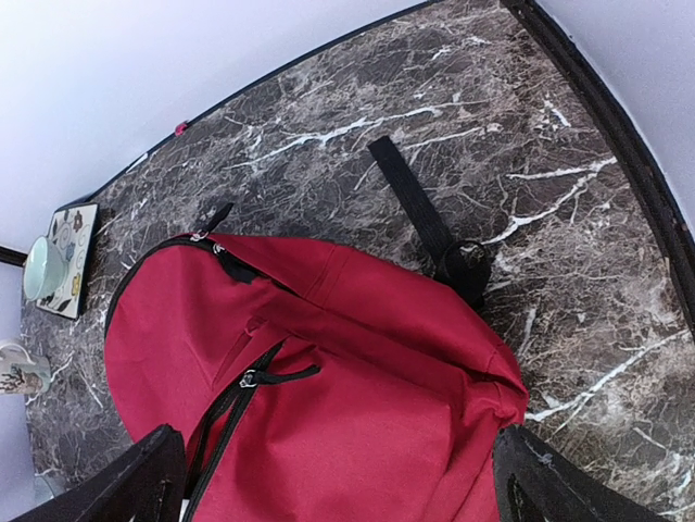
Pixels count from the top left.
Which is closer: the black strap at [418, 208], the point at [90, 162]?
Pretty sure it's the black strap at [418, 208].

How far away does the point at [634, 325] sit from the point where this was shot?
Roughly 0.248m.

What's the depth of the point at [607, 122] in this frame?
It's 0.301m away.

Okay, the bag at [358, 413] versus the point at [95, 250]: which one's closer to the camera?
the bag at [358, 413]

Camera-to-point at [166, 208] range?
Estimated at 0.495m.

